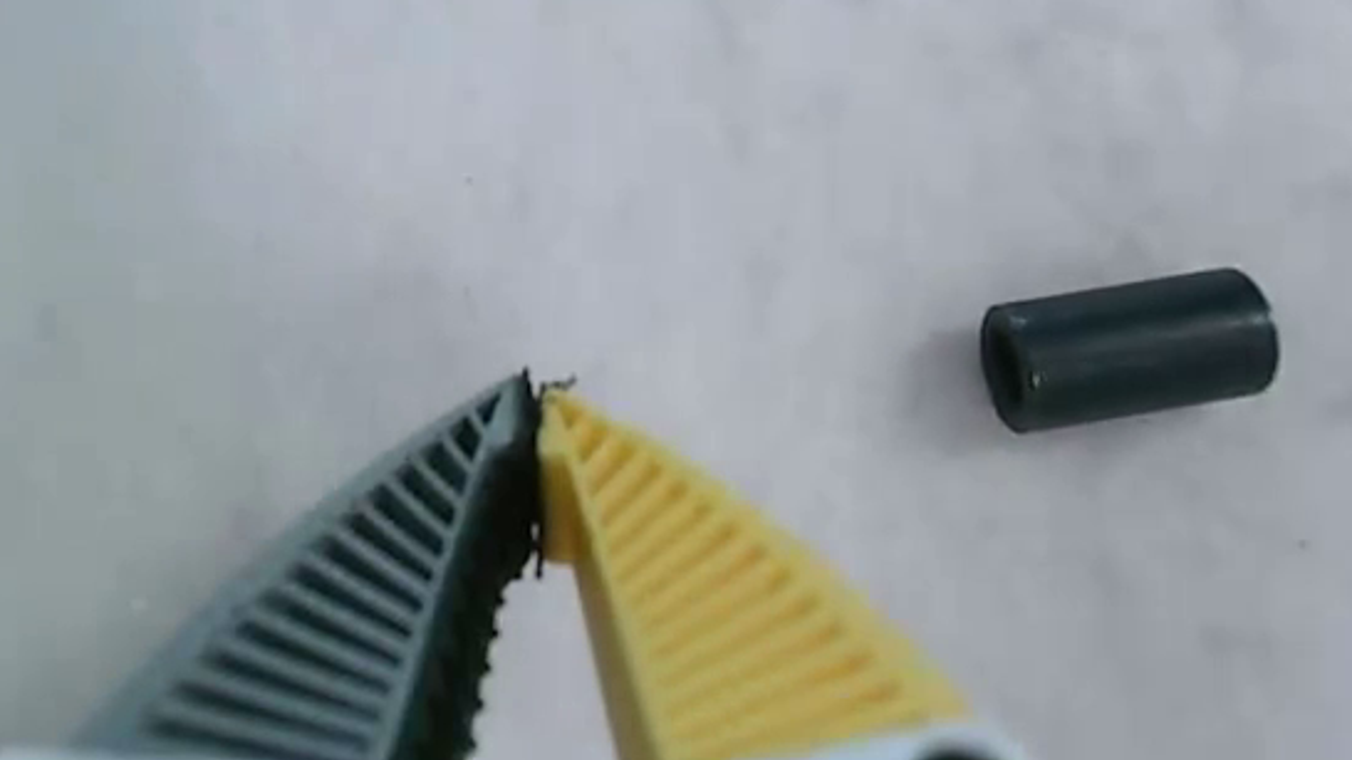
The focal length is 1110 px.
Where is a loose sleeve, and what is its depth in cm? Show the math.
Pixel: (1130, 347)
Opposite edges: (1118, 284), (1140, 414)
Apparent size = √((1140 − 1118)² + (414 − 284)²) = 132 px
Actual size ≈ 1.8 cm
Depth = focal length × actual size / apparent size = 1110 × 1.8 / 132 = 15.1 cm
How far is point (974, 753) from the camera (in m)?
0.08
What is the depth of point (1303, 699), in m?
0.15
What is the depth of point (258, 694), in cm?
8.1
